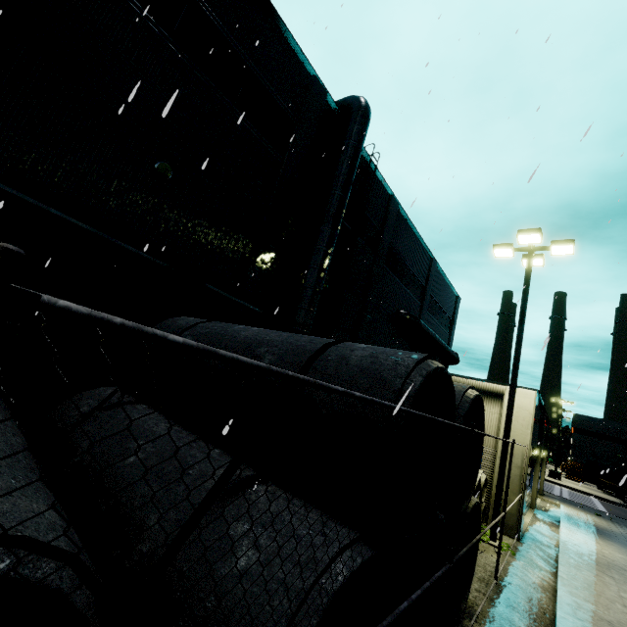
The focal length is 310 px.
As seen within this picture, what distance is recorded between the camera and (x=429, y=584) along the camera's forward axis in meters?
3.16

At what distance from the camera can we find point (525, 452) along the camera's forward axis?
36.2 feet

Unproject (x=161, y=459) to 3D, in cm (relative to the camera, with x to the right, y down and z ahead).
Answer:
(-173, 166, 356)

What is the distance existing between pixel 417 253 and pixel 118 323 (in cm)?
2379

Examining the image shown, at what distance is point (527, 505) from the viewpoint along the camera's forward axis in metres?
15.0

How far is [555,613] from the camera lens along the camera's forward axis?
6.54m

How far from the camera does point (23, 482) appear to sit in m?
2.14

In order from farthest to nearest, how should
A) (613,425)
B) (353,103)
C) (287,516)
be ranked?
(613,425) → (353,103) → (287,516)

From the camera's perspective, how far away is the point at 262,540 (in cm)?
246

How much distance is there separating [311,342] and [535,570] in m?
9.85

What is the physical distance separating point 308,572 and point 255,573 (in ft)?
1.29

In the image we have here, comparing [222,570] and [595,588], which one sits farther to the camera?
[595,588]

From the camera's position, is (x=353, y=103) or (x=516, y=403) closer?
(x=516, y=403)

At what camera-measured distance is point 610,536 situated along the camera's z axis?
1470cm

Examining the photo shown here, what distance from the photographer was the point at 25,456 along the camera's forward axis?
2684 millimetres

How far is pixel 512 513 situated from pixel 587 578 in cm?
239

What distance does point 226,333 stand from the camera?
5.20 m

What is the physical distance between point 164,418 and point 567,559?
12495 mm

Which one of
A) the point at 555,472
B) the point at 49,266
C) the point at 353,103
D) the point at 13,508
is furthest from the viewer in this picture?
the point at 555,472

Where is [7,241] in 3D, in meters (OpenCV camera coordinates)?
(-6.34, -1.49, 6.49)

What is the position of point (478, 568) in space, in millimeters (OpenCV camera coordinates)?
(3918, 6058, 7441)

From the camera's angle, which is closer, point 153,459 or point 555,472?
point 153,459

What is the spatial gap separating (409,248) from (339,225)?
10.6 meters
